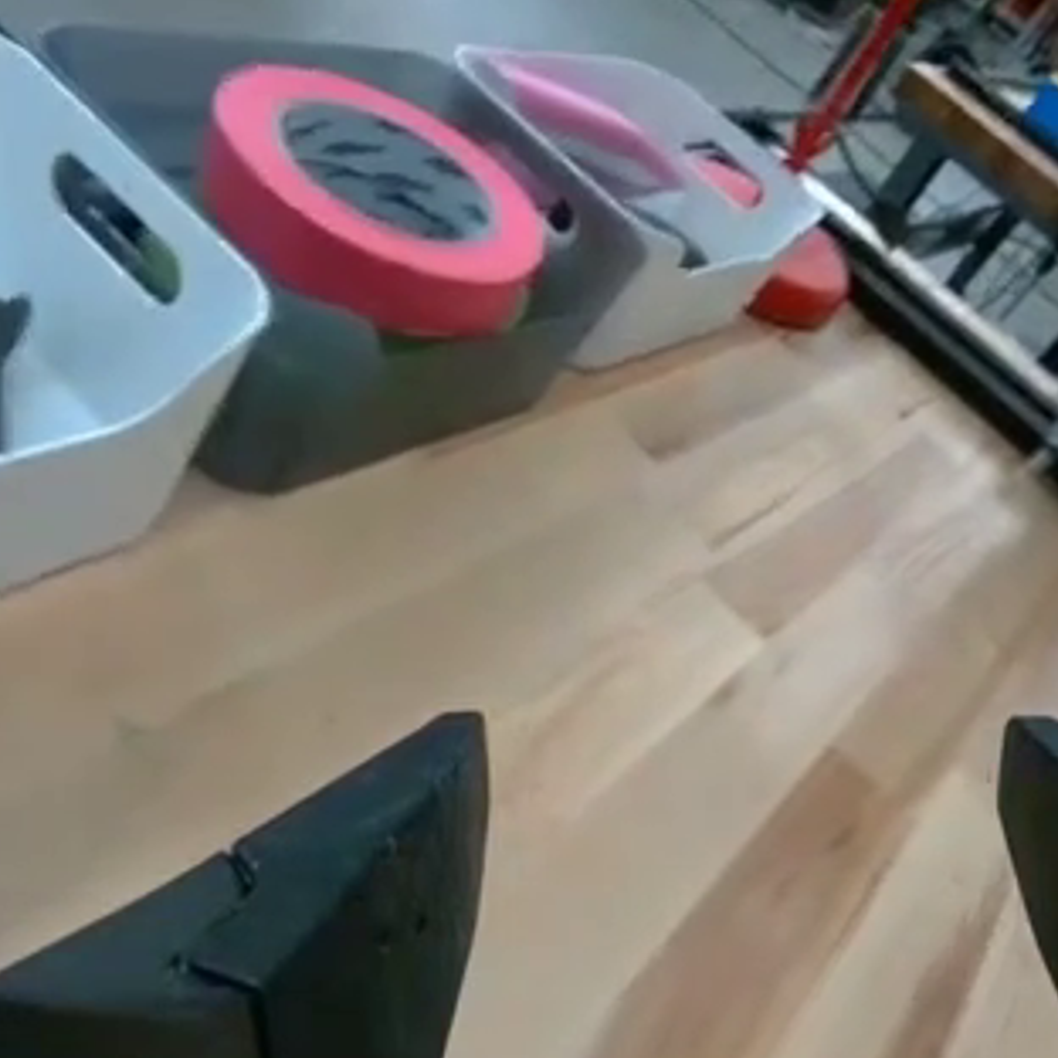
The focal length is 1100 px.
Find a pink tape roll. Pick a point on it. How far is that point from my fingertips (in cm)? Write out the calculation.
Where the fingertips would meet: pixel (748, 782), depth: about 11.0 cm
Pink tape roll: pixel (354, 218), depth: about 34.3 cm
Forward = object depth - fingertip depth = 34.3 - 11.0 = 23.3 cm
Right of the fingertips: about -10.2 cm
Down from the fingertips: about -13.6 cm
Straight-line distance = sqrt(forward^2 + right^2 + down^2) = sqrt(23.3^2 + (-10.2)^2 + (-13.6)^2) = 28.8 cm
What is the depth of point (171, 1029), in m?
0.052
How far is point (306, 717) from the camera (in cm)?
30.7
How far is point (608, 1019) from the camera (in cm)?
29.2
